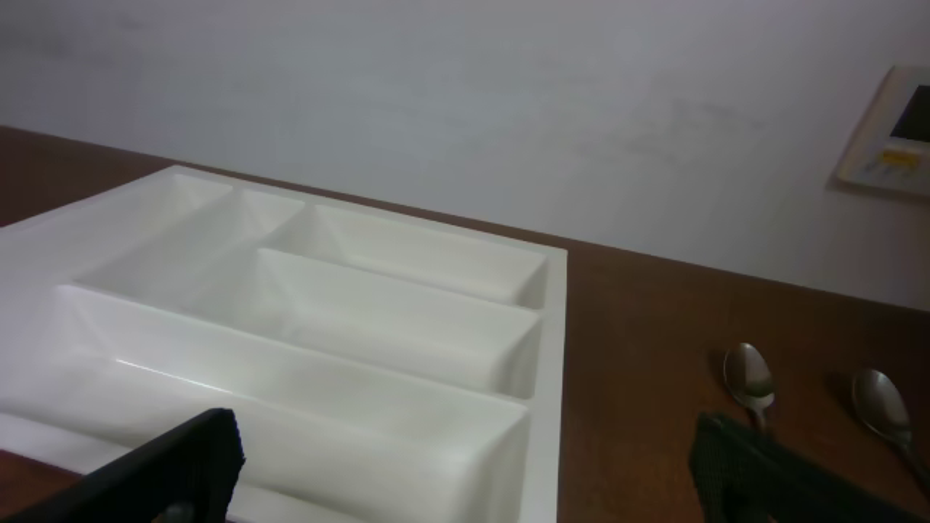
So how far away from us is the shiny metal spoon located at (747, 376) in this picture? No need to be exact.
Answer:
39 cm
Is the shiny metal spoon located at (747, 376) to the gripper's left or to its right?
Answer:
right
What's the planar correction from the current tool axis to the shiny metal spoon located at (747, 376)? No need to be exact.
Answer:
24 cm to the right / 18 cm down
